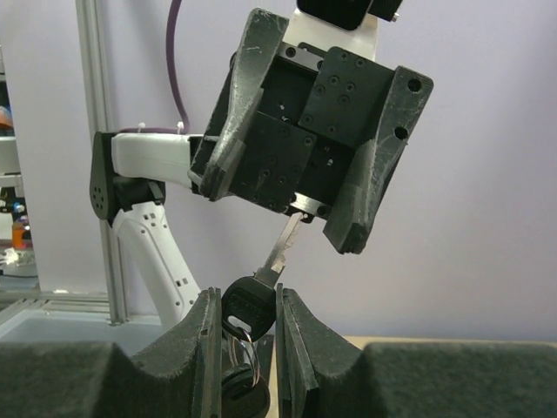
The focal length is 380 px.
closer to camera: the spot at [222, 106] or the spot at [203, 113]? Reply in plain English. The spot at [222, 106] is closer.
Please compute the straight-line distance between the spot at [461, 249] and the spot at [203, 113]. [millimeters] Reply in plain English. Roughly 543 millimetres.
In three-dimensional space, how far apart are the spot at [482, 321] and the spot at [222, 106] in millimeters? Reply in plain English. Around 741 millimetres.
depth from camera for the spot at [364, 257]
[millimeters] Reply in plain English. Its depth is about 733 millimetres.
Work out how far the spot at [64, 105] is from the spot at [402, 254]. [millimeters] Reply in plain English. Roughly 757 millimetres.
